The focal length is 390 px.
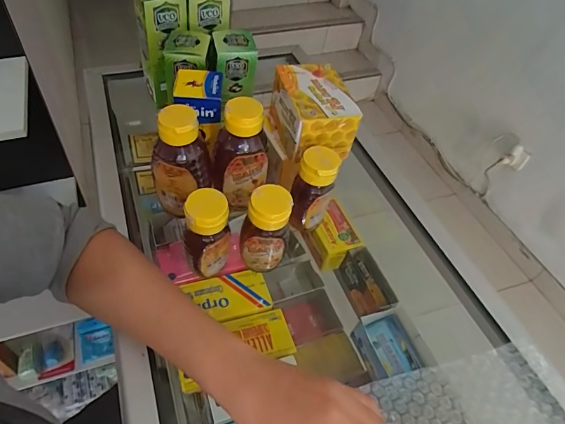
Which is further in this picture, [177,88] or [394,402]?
[177,88]

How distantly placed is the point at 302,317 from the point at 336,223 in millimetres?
277

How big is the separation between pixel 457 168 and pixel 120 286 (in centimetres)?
182.4

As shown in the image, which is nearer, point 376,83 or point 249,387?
point 249,387

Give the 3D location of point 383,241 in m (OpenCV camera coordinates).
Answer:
(0.417, 0.121, 1.735)

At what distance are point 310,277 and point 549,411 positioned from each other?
52.6 centimetres

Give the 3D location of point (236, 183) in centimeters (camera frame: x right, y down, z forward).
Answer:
(-5.3, -3.3, 43.4)

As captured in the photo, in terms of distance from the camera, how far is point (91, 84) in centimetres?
62.6

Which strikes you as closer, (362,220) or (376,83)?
(362,220)

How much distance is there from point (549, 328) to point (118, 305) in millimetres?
1788

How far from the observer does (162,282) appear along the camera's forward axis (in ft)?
1.11

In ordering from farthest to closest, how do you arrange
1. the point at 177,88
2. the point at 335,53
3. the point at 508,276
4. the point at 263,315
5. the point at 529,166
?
the point at 335,53
the point at 508,276
the point at 529,166
the point at 263,315
the point at 177,88

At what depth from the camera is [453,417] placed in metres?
0.36

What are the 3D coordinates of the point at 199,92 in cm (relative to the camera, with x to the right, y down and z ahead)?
(-9.2, -13.2, 41.7)

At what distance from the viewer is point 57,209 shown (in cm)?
34.7

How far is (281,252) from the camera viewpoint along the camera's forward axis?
39.7cm

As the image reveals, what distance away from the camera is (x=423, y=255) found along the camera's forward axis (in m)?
1.65

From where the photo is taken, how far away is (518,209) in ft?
5.52

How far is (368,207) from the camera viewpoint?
177.1 cm

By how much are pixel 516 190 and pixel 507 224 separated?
0.15 metres

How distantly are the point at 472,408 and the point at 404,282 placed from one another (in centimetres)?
134.5

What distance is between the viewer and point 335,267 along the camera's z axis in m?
0.67

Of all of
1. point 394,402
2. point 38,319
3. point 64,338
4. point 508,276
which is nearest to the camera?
point 394,402
